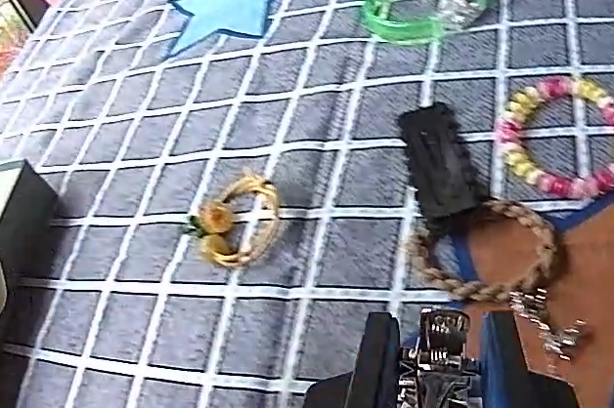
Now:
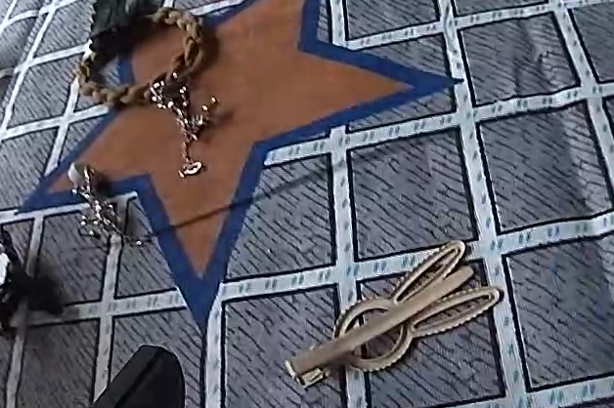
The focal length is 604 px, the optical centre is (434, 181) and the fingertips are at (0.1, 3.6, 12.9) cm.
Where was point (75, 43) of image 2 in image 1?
[388, 203]
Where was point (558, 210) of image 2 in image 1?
out of view
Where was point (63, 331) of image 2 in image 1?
out of view
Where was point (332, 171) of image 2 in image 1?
out of view
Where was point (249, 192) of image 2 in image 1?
out of view
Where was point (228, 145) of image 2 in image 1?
[595, 369]
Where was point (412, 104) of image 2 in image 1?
out of view
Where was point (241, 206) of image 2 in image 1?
out of view
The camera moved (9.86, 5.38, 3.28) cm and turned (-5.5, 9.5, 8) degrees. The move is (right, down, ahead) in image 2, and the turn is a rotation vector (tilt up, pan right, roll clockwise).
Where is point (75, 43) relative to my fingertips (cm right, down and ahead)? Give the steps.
Same point in image 1: (388, 203)
Lens distortion: too large to triangulate
Depth ≈ 23.7 cm
Right of the camera ≈ -16.5 cm
Down from the camera ≈ -6.4 cm
From the fingertips = (right, down, depth) - fingertips = (-16.5, -6.4, 23.7) - (0.1, 3.6, 12.9) = (-16.6, -10.0, 10.8) cm
Would the fingertips close on that exact spot? no
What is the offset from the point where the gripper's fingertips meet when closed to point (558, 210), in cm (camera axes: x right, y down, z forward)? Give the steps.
Same point in image 1: out of view, so can't triangulate
Depth ≈ 16.1 cm
Right of the camera = (x - centre x) * depth / focal length = (558 - 434) * 16.1 / 604 = 3.3 cm
Down from the camera = (y - centre y) * depth / focal length = (210 - 181) * 16.1 / 604 = 0.8 cm
From the fingertips = (right, down, depth) - fingertips = (3.3, 0.8, 16.1) - (0.1, 3.6, 12.9) = (3.2, -2.8, 3.2) cm
Would the fingertips close on that exact spot? no
